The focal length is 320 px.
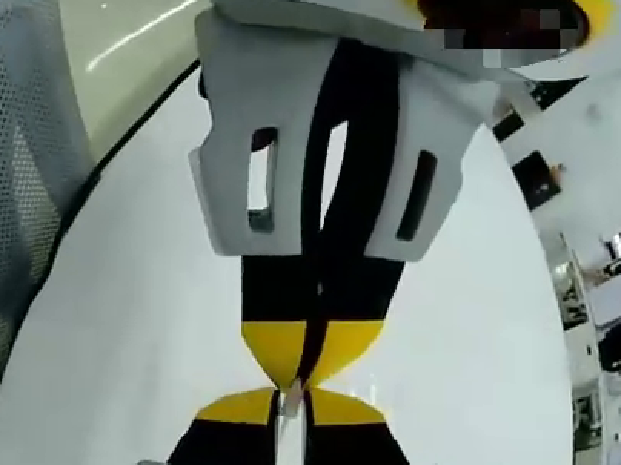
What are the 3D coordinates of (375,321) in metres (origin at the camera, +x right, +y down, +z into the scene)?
(0.024, 0.033, 0.114)

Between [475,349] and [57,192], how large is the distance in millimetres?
522

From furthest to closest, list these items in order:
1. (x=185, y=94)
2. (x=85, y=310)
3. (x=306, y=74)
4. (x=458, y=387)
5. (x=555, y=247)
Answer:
(x=555, y=247) → (x=458, y=387) → (x=185, y=94) → (x=85, y=310) → (x=306, y=74)

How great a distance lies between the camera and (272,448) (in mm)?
70

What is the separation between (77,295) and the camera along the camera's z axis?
164mm

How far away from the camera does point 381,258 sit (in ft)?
0.34

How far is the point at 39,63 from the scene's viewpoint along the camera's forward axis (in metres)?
0.12

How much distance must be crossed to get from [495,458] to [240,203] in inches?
20.41

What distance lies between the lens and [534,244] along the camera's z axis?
3.098 ft

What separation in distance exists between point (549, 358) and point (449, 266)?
52.5 centimetres

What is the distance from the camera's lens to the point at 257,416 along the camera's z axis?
0.269ft

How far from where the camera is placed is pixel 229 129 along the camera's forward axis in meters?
0.08

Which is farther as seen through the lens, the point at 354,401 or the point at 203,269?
the point at 203,269

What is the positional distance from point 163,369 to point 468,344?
0.40m

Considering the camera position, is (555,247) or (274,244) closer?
(274,244)

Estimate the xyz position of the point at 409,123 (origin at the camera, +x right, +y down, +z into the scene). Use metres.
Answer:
(0.028, -0.030, 0.084)

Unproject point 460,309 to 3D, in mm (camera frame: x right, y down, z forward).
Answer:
(219, 111, 427)

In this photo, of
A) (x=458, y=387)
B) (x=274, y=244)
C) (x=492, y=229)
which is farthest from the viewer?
(x=492, y=229)

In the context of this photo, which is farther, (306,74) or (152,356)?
(152,356)

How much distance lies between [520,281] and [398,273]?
744 millimetres

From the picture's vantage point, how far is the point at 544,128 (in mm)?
1891

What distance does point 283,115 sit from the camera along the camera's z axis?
0.254 ft

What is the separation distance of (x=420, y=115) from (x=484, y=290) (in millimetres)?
527
